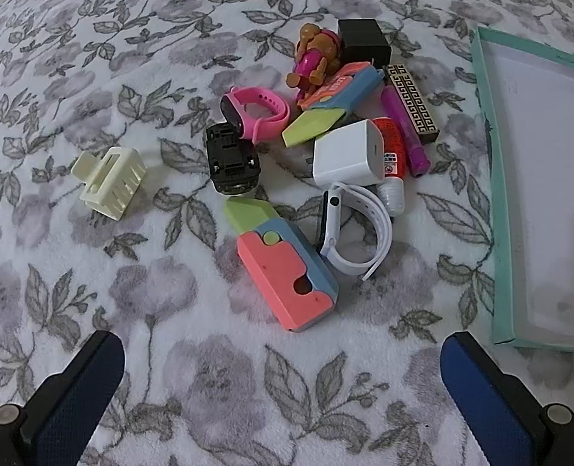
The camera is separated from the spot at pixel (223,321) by 223 mm.
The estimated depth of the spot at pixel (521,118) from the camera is 272 mm.
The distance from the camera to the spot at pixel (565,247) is 222 mm.
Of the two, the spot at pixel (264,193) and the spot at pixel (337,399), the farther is the spot at pixel (264,193).
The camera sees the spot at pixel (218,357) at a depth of 214 mm.
